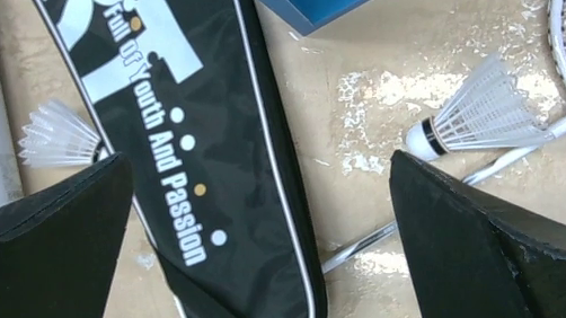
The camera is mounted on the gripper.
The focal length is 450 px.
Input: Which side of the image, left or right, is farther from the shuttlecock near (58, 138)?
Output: right
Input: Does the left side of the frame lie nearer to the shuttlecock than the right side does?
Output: yes
